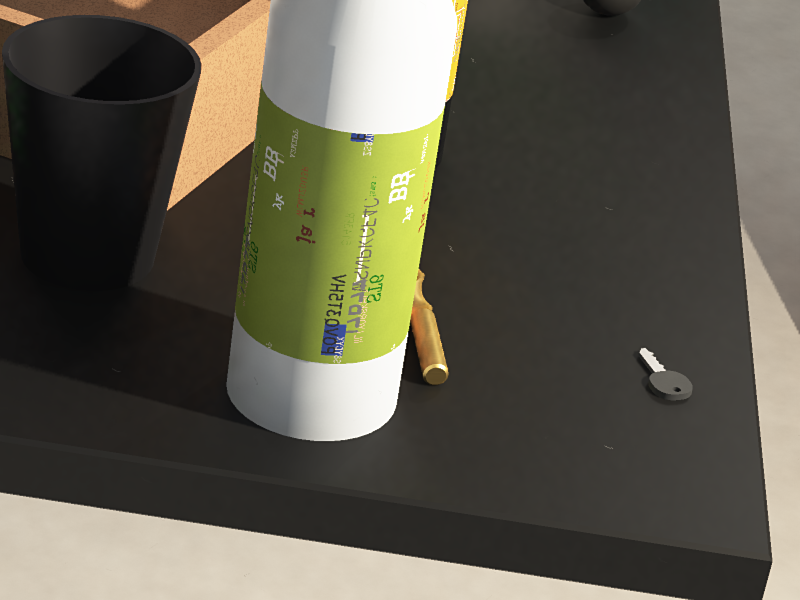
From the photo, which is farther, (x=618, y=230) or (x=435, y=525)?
(x=618, y=230)

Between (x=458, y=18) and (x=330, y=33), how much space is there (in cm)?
28.4

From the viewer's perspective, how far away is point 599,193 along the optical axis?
124.4 centimetres

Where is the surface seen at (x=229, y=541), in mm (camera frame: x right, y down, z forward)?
(-167, 236, 2308)

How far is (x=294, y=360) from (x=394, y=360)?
0.05 m

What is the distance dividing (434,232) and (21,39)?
234 millimetres

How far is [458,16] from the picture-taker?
1196 millimetres

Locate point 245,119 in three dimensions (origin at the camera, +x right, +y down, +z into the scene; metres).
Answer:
(-0.080, -0.093, 1.223)

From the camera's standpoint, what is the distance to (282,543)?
2.32 metres

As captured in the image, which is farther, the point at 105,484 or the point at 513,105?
the point at 513,105

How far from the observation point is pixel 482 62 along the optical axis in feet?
4.47

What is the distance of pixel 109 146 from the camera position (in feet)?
3.43

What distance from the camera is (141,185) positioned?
1067mm

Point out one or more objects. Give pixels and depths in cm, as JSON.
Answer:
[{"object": "cup", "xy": [95, 148], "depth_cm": 104.4}, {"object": "key", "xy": [665, 379], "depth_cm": 109.0}]

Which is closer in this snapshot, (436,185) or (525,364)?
(525,364)

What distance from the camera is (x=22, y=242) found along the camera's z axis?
3.609 ft

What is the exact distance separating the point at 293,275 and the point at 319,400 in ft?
0.20

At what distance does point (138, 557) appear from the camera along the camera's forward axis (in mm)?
2267
